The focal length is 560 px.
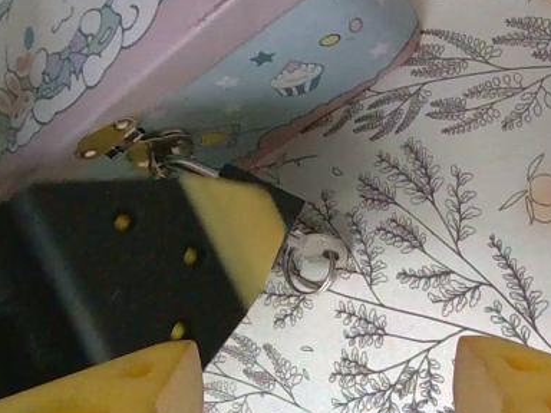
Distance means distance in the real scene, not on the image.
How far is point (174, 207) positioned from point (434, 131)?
8.7cm

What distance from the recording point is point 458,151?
0.166 meters

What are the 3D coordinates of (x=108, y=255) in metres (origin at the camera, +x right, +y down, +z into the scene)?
(-0.035, 0.010, 0.123)

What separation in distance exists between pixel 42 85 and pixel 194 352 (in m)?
0.114

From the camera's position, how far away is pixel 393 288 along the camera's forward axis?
0.574ft

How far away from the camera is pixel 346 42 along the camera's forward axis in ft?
0.515

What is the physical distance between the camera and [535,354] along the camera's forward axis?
0.265 ft

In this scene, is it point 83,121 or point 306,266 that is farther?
point 306,266

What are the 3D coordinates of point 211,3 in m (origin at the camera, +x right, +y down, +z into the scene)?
(-0.015, -0.049, 0.133)

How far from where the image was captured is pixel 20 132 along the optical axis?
0.175m

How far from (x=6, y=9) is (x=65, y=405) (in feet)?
0.534

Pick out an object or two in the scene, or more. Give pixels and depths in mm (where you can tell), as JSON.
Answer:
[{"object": "small steel ring", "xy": [310, 266]}, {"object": "padlock", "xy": [171, 158], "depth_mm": 162}, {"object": "gold hasp", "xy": [128, 142], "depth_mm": 161}]

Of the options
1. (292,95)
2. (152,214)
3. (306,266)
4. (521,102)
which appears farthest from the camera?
(306,266)

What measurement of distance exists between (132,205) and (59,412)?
0.055 m

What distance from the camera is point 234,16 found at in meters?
0.134

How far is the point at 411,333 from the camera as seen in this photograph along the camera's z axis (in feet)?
0.559

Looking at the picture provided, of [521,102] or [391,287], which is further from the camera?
[391,287]

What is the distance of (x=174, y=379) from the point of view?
82mm
